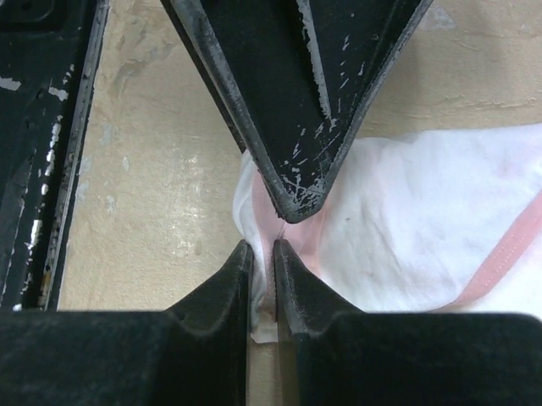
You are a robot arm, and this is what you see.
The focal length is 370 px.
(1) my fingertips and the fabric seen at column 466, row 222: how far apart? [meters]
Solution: 0.080 m.
